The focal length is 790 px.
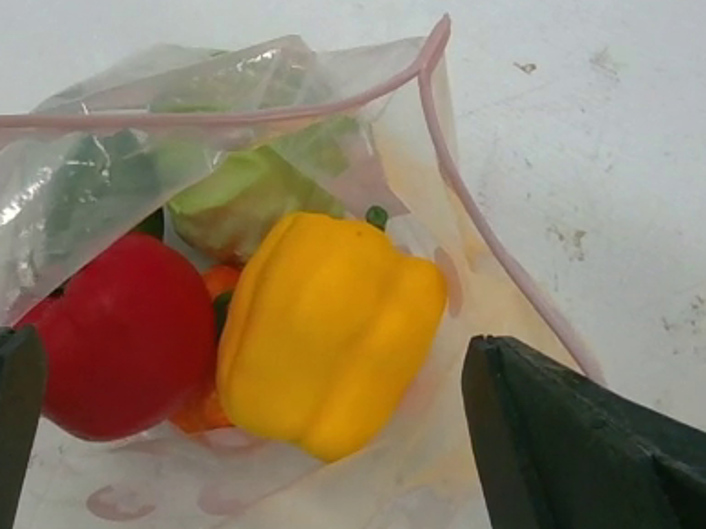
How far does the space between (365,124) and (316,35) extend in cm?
6.8

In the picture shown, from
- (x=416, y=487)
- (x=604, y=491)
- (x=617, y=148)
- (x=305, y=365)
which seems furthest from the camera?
(x=617, y=148)

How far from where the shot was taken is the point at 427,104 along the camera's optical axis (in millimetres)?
408

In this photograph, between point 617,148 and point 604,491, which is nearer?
point 604,491

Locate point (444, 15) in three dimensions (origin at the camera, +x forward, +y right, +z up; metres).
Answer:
(0.429, 0.048, 0.134)

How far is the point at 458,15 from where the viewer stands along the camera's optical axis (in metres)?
0.429

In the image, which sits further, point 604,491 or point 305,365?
point 305,365

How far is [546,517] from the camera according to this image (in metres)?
0.112

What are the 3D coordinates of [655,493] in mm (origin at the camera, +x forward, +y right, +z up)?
(83, 30, -23)

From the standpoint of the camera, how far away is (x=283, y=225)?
0.916 feet

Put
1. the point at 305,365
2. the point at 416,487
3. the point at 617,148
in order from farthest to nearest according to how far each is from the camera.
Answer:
the point at 617,148 > the point at 416,487 > the point at 305,365

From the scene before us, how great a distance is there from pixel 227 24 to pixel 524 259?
20.8cm

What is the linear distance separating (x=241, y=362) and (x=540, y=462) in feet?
0.543

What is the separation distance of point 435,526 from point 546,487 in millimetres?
260

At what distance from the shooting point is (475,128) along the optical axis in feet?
1.345

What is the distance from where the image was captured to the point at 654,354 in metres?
0.372

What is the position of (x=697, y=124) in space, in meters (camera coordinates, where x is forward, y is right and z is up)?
(0.401, 0.166, 0.068)

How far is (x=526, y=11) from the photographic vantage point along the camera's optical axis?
42.6cm

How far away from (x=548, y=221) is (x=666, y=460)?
314mm

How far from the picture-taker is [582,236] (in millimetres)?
390

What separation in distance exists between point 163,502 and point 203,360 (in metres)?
0.116

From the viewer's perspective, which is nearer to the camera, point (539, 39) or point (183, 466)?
point (183, 466)

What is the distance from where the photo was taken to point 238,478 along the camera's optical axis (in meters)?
0.370
